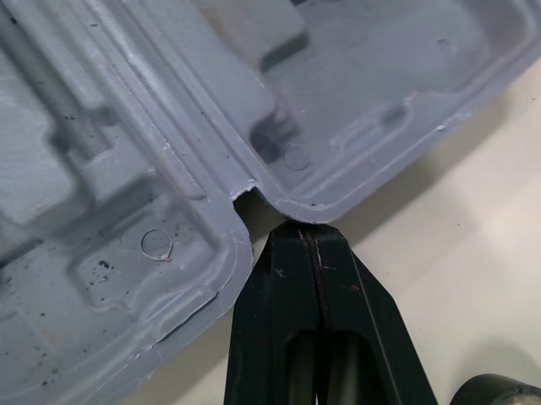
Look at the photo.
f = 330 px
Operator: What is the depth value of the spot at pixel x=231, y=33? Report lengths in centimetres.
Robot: 9.5 centimetres.
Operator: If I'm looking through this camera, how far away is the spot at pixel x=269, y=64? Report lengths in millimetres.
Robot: 102 millimetres.
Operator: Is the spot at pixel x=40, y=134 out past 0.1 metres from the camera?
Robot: No.
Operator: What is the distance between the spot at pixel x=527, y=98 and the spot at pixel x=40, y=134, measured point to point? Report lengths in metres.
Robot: 0.167 metres.
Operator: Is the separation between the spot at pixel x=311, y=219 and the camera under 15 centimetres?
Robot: Yes.
